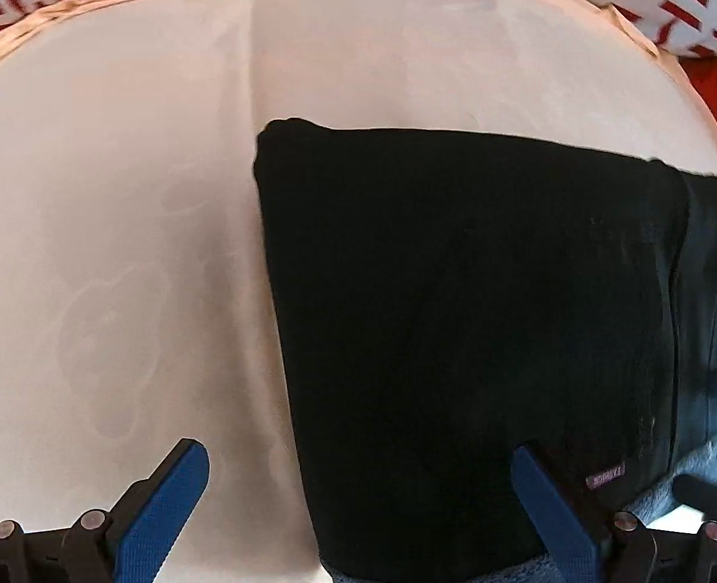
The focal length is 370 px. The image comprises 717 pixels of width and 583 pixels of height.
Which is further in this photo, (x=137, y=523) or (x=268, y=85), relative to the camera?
(x=268, y=85)

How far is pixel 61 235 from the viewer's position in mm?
150

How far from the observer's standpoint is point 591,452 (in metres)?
0.121

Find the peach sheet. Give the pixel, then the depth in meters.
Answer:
(77,263), 0.150 meters

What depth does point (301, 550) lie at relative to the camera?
0.493ft

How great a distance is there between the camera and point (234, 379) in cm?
16.1

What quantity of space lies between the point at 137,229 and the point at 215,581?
18.9 cm

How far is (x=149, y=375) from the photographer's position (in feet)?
0.494

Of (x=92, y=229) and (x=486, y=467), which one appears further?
(x=92, y=229)

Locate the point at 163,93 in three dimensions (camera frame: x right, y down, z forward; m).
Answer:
(-0.119, -0.126, 0.179)

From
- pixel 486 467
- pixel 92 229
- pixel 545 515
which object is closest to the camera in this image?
pixel 545 515

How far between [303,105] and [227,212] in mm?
79

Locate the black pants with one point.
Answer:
(474, 311)

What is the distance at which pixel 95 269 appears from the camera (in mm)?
152

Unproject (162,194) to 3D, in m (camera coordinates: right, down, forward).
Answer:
(-0.102, -0.053, 0.168)

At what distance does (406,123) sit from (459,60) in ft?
0.272

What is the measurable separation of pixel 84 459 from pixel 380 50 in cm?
30.0

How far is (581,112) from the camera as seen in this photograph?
0.750ft

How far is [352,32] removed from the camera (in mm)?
212
